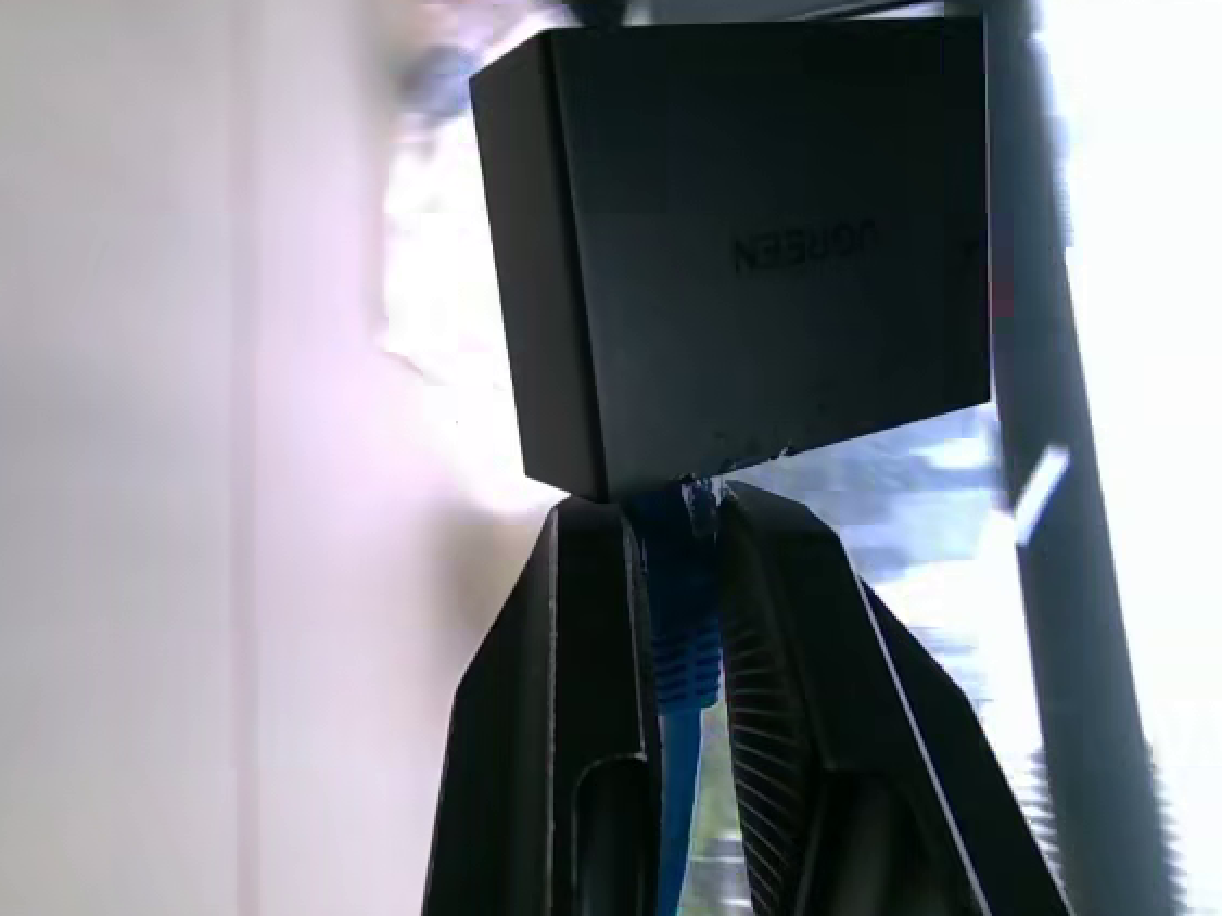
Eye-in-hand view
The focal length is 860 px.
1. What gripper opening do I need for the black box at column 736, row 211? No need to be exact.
About 6 cm, judging by the image.
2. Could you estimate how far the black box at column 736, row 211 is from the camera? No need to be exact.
9 cm, roughly.
